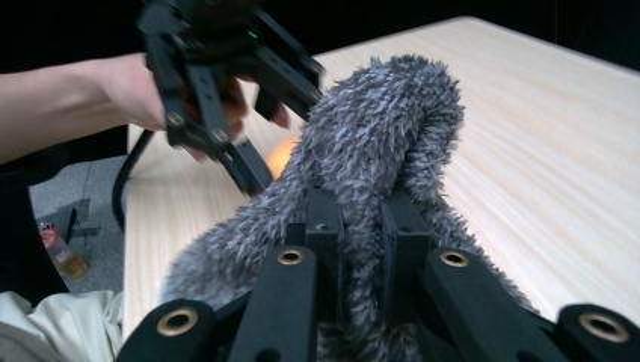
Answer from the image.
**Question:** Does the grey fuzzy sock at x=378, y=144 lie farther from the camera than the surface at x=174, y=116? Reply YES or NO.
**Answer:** NO

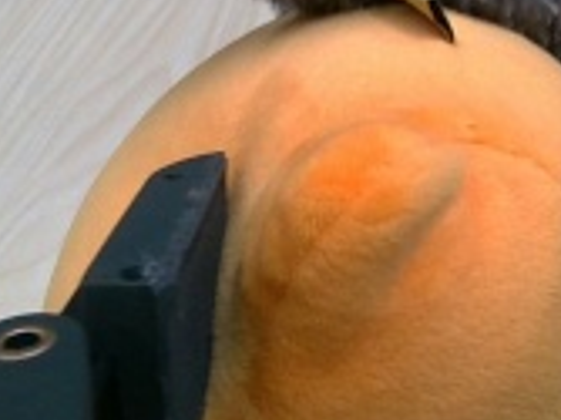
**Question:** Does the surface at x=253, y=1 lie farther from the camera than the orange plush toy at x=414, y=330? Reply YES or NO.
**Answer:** YES

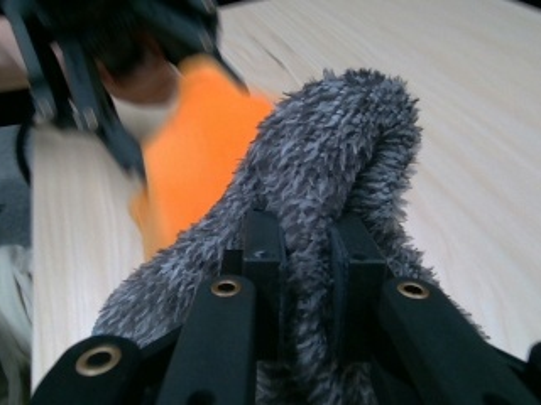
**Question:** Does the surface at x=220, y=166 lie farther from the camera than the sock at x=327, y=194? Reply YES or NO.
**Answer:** YES

